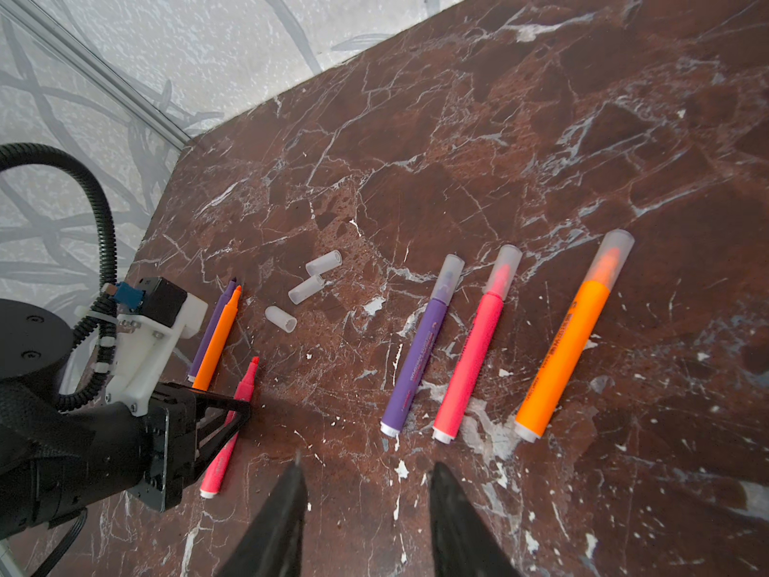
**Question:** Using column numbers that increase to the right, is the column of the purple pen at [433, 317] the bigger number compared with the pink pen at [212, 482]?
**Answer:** Yes.

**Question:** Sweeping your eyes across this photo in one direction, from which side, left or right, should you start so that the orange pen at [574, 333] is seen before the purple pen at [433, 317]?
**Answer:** Right.

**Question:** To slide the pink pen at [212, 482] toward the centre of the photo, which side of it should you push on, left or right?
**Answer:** Left.

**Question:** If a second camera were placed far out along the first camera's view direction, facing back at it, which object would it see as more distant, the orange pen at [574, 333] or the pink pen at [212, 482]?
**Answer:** The orange pen.

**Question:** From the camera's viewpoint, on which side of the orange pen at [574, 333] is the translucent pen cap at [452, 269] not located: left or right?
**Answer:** Right.

